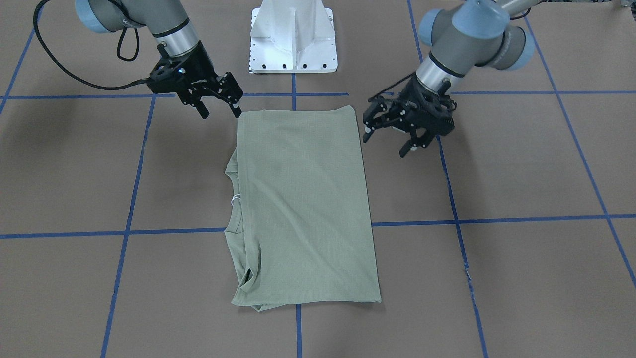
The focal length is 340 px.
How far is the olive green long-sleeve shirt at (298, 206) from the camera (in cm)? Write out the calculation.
True size ≈ 35.0 cm
Edge pixels: (227, 212), (369, 201)
Size in the image = √((369 - 227)² + (212 - 201)²) = 142 px
Distance = focal length · true size / size in the image = 340 · 35.0 / 142 = 83.8 cm
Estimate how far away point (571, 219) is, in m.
0.88
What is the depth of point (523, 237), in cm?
84.7
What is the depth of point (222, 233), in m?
0.82
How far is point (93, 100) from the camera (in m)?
0.96
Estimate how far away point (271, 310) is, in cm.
75.2
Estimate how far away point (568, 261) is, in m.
0.83
